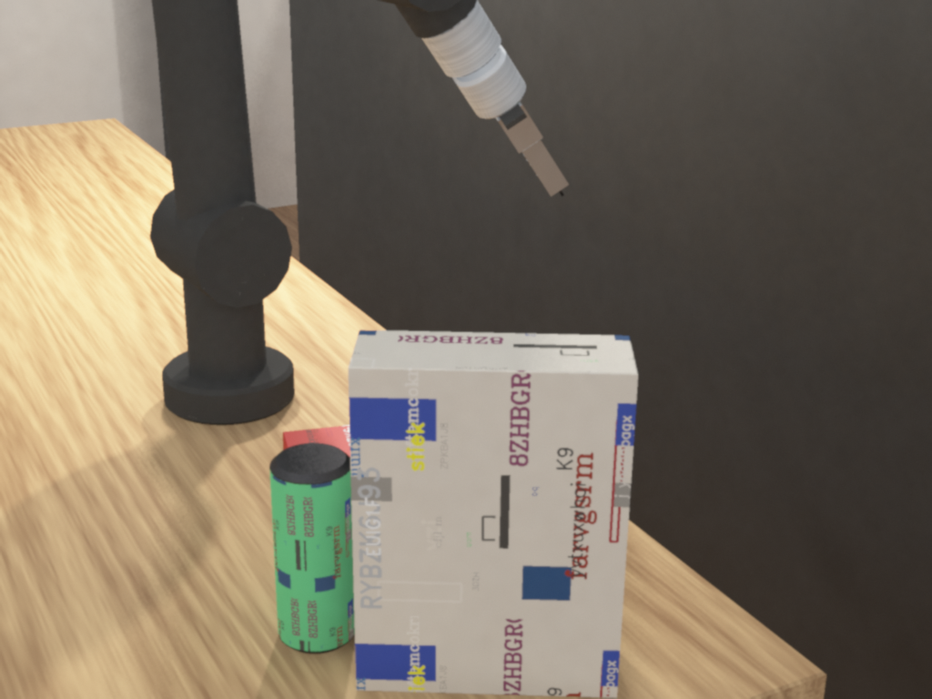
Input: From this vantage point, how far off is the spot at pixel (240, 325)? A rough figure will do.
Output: 1.19 m
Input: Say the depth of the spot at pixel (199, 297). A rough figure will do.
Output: 1.17 m
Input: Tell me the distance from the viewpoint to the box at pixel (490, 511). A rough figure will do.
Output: 0.78 m
